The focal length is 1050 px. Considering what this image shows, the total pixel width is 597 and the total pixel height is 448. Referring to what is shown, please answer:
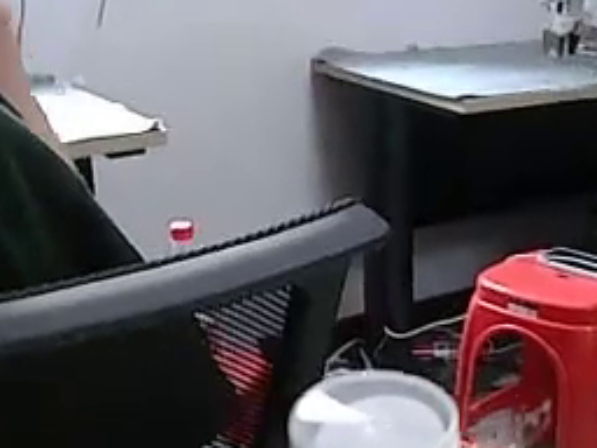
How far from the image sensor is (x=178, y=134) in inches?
98.58

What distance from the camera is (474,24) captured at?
108.64 inches

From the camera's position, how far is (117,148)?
1.75 metres

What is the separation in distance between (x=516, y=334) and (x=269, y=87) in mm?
1169

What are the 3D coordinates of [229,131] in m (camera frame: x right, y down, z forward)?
(-0.162, -0.218, 2.548)

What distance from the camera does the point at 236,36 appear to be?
8.286 feet

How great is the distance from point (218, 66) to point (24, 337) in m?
2.14

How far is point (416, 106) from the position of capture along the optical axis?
7.589ft

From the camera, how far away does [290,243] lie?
48.2cm

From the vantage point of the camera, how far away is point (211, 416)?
525mm

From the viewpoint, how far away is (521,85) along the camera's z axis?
221.9 cm

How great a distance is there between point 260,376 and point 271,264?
79 millimetres

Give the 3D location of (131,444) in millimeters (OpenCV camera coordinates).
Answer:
(-79, 105, 508)

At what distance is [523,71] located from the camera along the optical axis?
238.0cm

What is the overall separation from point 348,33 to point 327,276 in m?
2.20

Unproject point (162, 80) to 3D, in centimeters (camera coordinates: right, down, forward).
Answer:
(-30.8, -32.5, 246.8)
